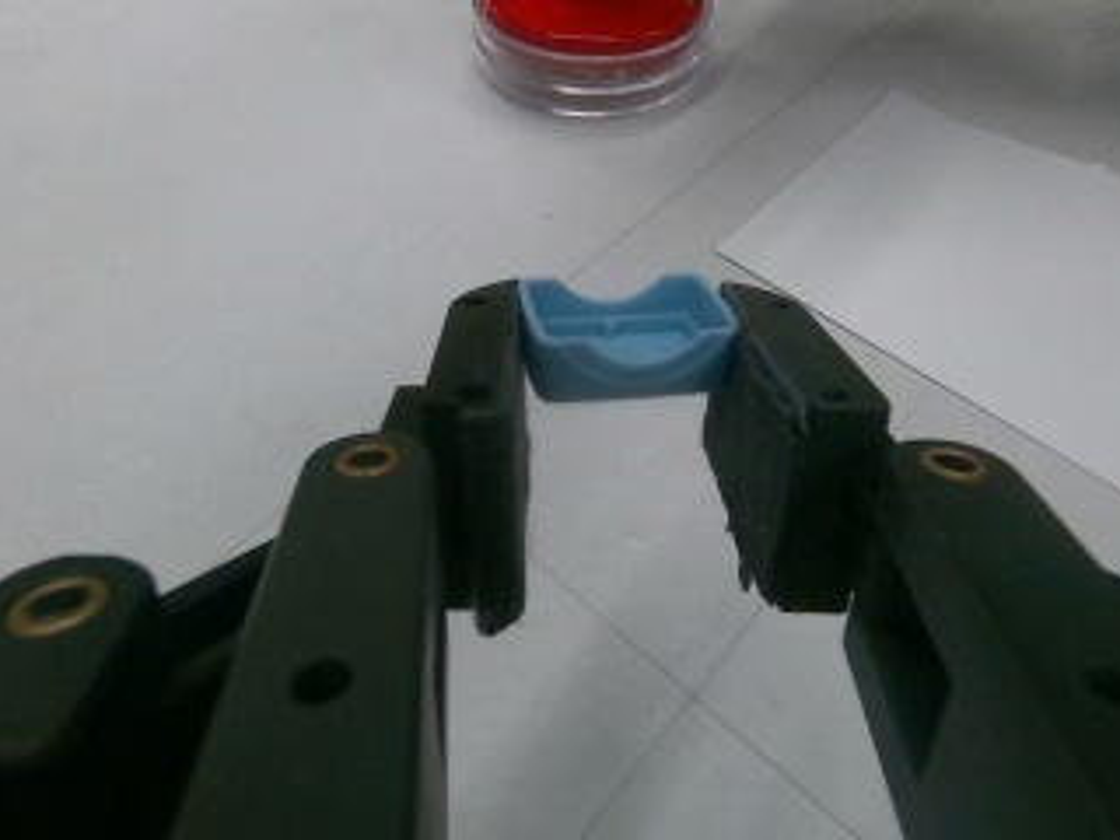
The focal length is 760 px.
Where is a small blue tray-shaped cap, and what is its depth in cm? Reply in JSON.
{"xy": [642, 344], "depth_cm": 10.5}
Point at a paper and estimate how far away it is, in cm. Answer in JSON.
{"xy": [1048, 285], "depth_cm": 20.9}
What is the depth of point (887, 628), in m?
0.081
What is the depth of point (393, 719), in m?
0.051
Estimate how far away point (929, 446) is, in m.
0.082
